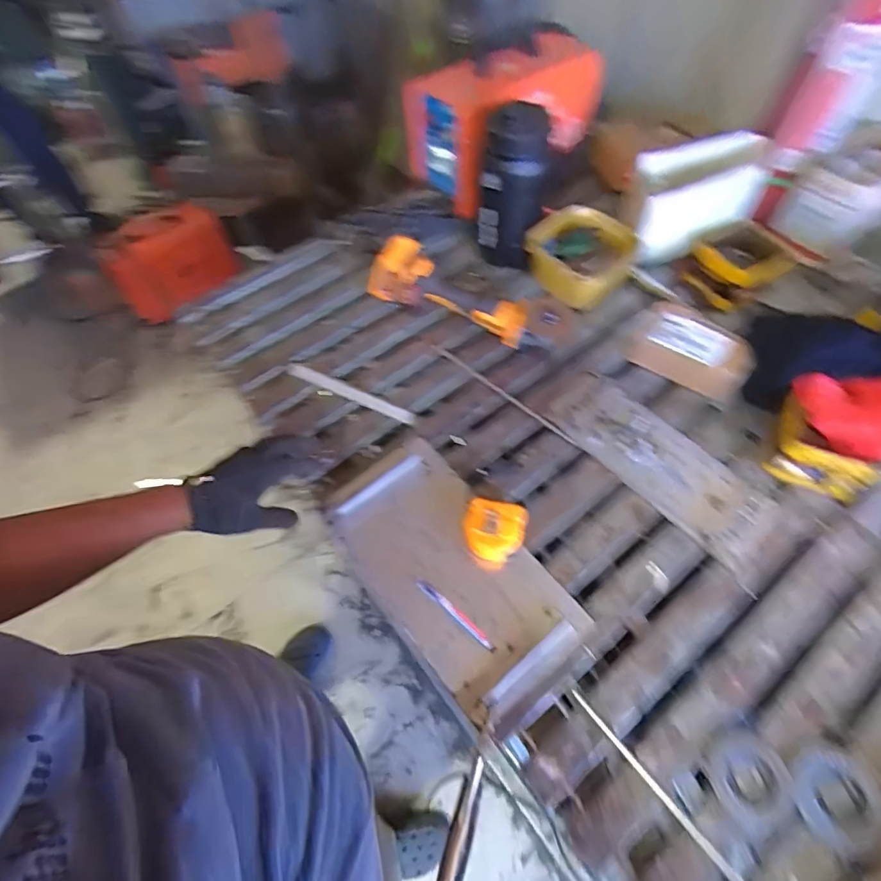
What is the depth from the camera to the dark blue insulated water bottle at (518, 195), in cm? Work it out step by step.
Opposite edges: (524, 101), (500, 267)
True size across the view ≈ 30.8 cm
Size in pixels = √((524 - 500)² + (267 - 101)²) = 168 px
Focal length ≈ 500 px
Depth = focal length × true size / size in pixels = 500 × 30.8 / 168 = 91.7 cm
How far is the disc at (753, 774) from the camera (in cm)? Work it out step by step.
Opposite edges: (748, 732), (748, 828)
True size across the view ≈ 10.9 cm
Size in pixels = 828 - 732 = 96 px
Depth = focal length × true size / size in pixels = 500 × 10.9 / 96 = 56.8 cm
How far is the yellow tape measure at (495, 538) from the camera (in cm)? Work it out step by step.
Opposite edges: (491, 499), (491, 570)
True size across the view ≈ 10.1 cm
Size in pixels = 570 - 499 = 71 px
Depth = focal length × true size / size in pixels = 500 × 10.1 / 71 = 71.1 cm
